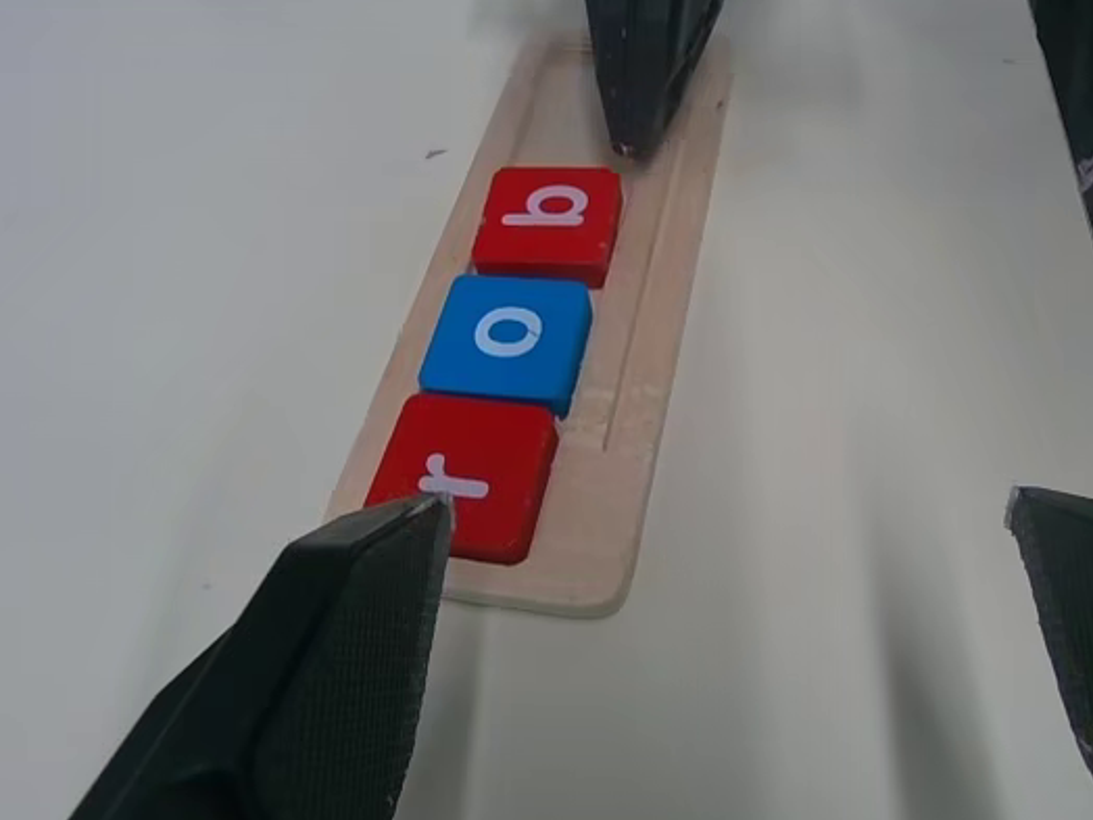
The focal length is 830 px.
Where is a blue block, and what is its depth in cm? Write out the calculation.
Location: (512, 334)
Edges: (439, 324), (583, 351)
Size in the image = sqrt((583 - 439)^2 + (351 - 324)^2) = 147 px
Physical size ≈ 3.1 cm
Distance = focal length * physical size / size in the image = 830 * 3.1 / 147 = 17.5 cm
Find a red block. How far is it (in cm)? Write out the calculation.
Location: (549, 220)
Edges: (485, 212), (615, 231)
Size in the image = sqrt((615 - 485)^2 + (231 - 212)^2) = 131 px
Physical size ≈ 3.1 cm
Distance = focal length * physical size / size in the image = 830 * 3.1 / 131 = 19.6 cm
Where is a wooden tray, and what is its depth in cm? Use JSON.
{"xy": [576, 570], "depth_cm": 14.7}
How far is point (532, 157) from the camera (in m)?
0.21
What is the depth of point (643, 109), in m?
0.19
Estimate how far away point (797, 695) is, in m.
0.14
